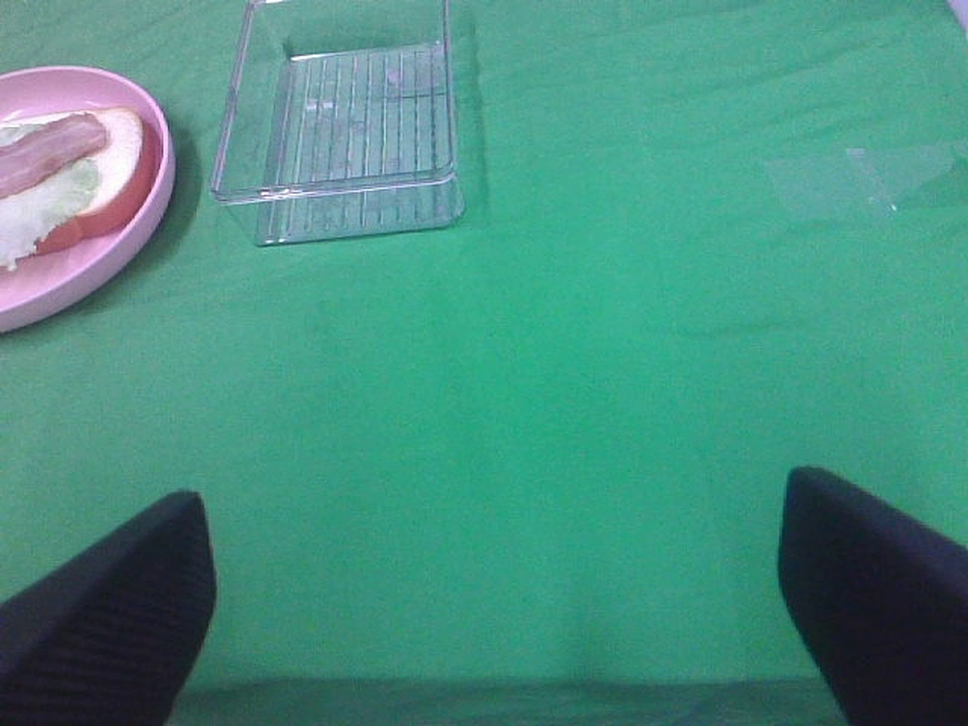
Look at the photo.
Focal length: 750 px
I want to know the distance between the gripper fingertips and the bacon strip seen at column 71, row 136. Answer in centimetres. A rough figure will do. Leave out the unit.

44

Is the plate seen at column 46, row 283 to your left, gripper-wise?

yes

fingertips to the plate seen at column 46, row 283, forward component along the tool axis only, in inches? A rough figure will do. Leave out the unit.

12

